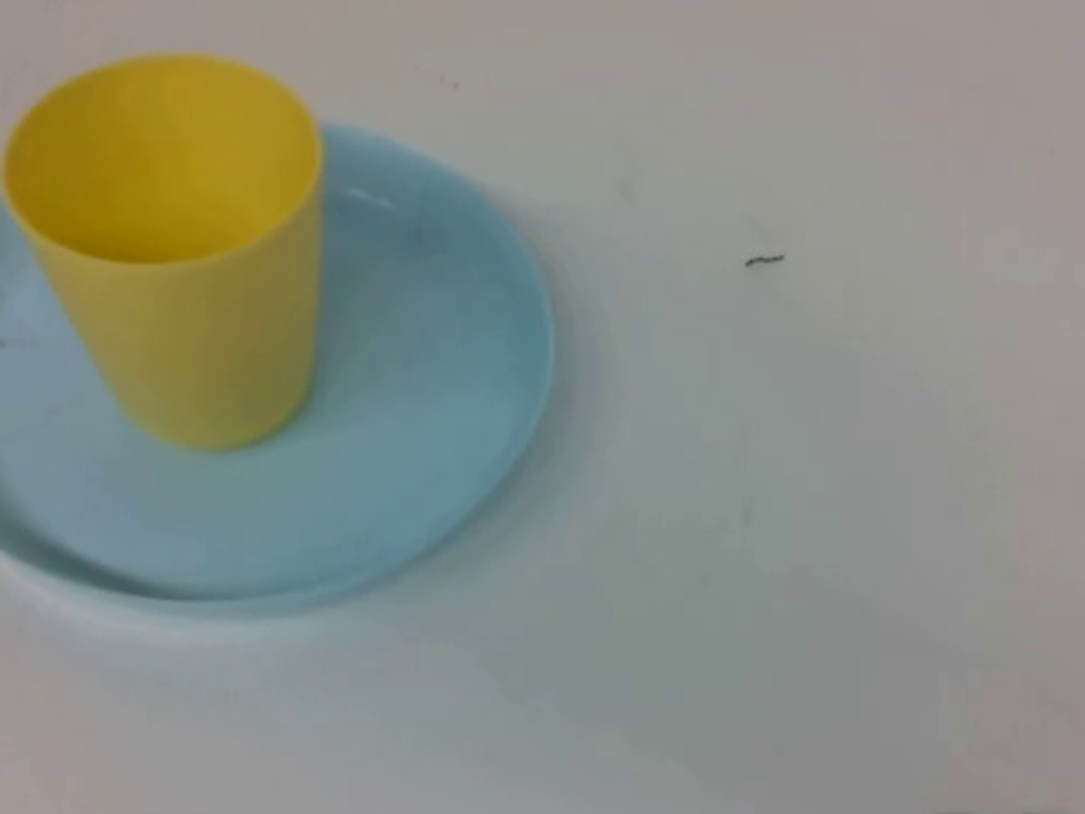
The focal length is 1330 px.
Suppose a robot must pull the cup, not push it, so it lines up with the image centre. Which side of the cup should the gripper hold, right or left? right
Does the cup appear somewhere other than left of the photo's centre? no
